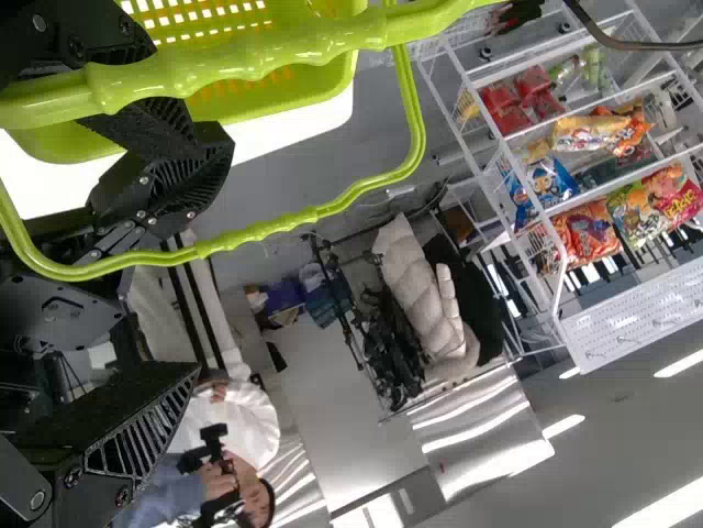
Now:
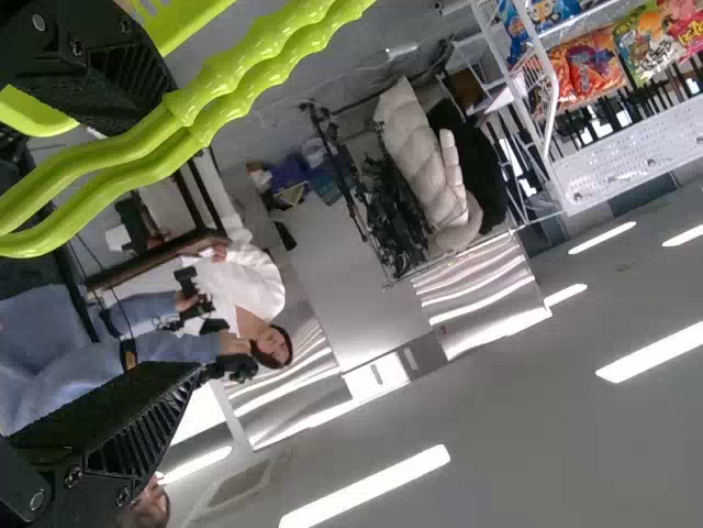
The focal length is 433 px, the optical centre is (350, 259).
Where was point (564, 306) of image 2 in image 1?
[564, 440]
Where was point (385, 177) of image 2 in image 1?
[383, 308]
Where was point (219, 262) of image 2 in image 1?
[217, 402]
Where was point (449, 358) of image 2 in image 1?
[447, 498]
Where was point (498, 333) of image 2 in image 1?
[498, 472]
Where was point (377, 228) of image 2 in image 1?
[374, 358]
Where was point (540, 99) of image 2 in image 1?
[547, 261]
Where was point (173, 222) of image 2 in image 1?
[172, 357]
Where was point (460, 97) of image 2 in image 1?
[453, 232]
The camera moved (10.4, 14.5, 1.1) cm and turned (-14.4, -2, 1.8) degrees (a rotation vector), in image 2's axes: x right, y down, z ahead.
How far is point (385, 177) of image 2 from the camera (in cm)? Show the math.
Match in image 1: (383, 308)
Lens distortion: small
With the camera's turn undone = (383, 308) rotated by (14.4, 2, -1.8) degrees = (398, 197)
Shift in y = 197 - 177 = 20 px
Pixels from centre = 197 - 259 = -62 px
Depth = (focal length × move down - pixels from centre × move ahead) / shift = (433 × 14.5 - (-62) × 1.1) / 20 = (6278.5 - (-68.2)) / 20 = 6346.7 / 20 = 317.3 cm
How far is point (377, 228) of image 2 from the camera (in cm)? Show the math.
Match in image 1: (374, 358)
Lens distortion: small
With the camera's turn undone = (374, 358) rotated by (14.4, 2, -1.8) degrees = (390, 247)
Shift in y = 247 - 228 = 19 px
Pixels from centre = 247 - 259 = -12 px
Depth = (focal length × move down - pixels from centre × move ahead) / shift = (433 × 14.5 - (-12) × 1.1) / 19 = (6278.5 - (-13.2)) / 19 = 6291.7 / 19 = 331.1 cm
